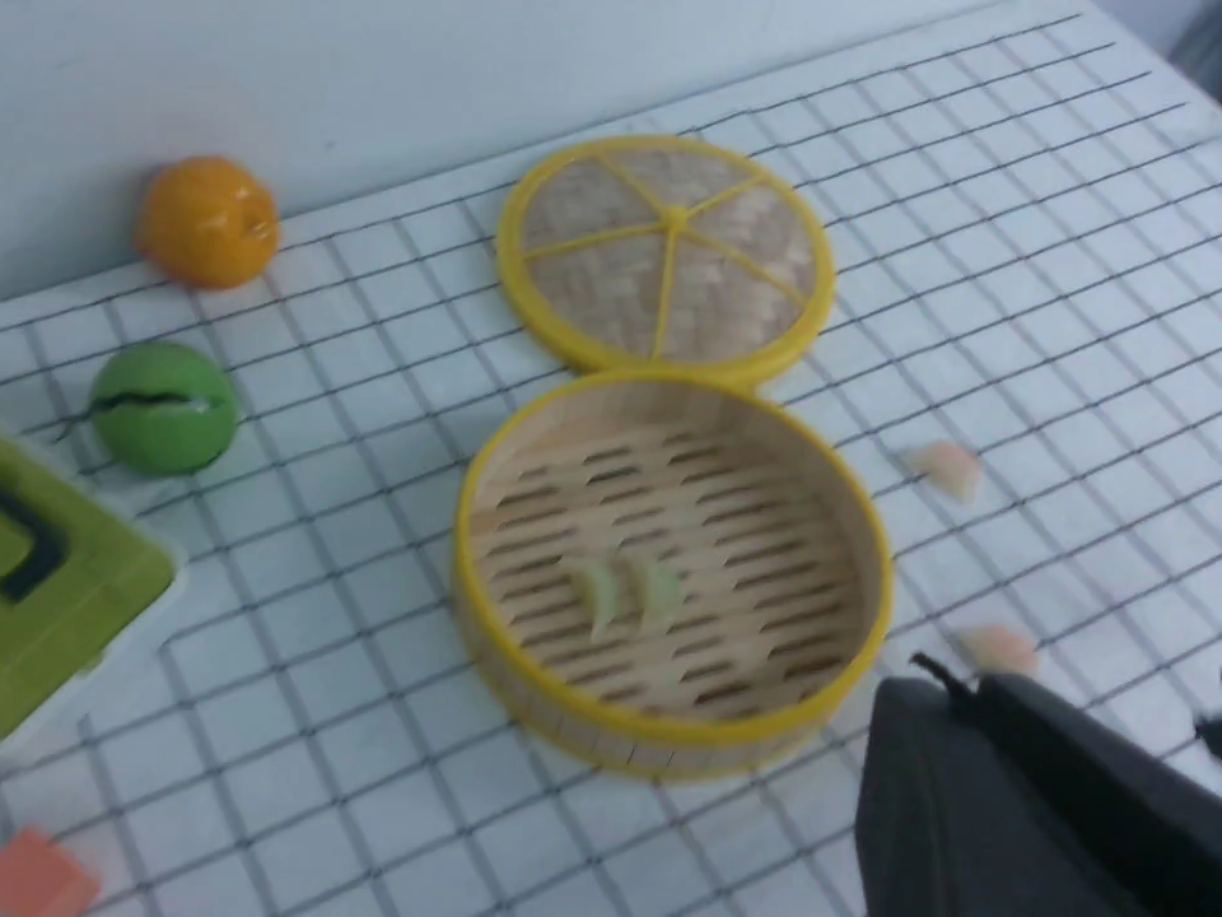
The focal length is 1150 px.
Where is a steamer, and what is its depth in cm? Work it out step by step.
Location: (663, 738)
Endpoints: (490, 439), (835, 710)
Apparent span = √((835 − 490)² + (710 − 439)²) = 439 px
True span ≈ 21.6 cm
Depth = focal length × true span / apparent span = 1150 × 21.6 / 439 = 56.6 cm
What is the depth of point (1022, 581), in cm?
67.9
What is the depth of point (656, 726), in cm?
52.6
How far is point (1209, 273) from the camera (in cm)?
83.7
